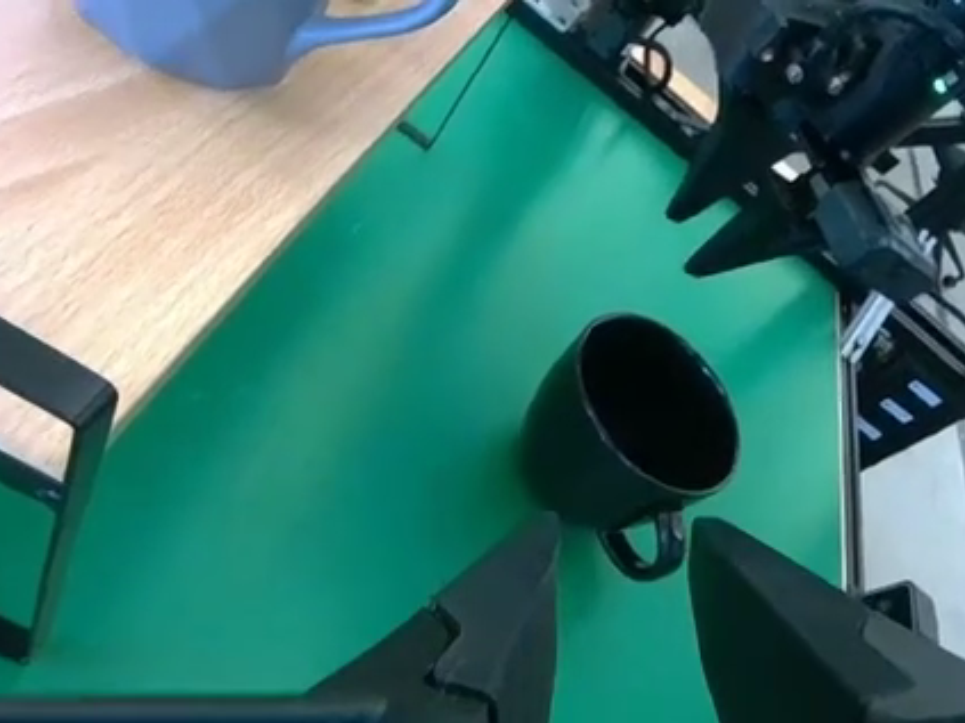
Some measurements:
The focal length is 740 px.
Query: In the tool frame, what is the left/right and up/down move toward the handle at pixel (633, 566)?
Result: 2.9 centimeters to the right / 16.4 centimeters down.
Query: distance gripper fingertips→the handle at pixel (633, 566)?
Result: 31.2 centimeters.
